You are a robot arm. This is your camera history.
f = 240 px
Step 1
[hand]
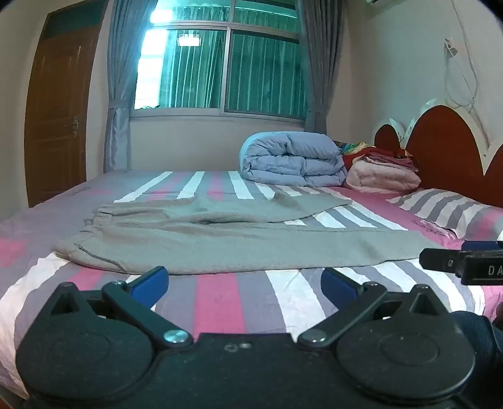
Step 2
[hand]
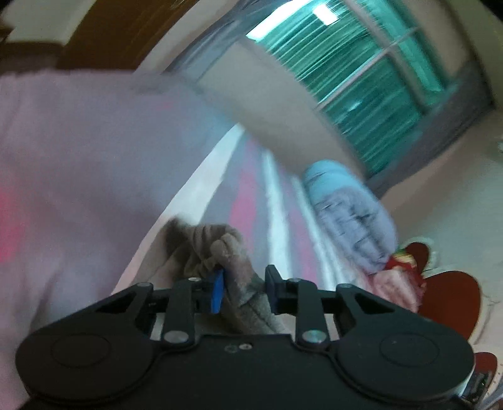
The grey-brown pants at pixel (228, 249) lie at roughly 148 mm from the camera.
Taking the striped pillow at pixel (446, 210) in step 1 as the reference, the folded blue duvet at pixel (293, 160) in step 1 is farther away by 458 mm.
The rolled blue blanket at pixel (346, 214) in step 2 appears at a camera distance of 952 mm.
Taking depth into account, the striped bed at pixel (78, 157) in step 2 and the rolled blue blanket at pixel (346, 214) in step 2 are 965 mm apart.
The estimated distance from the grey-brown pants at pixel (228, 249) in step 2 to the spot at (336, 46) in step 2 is 1951 mm.
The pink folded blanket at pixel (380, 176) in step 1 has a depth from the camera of 1099 mm.
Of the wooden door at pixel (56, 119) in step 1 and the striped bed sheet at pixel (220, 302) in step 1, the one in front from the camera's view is the striped bed sheet.
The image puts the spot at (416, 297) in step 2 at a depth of 1085 mm.
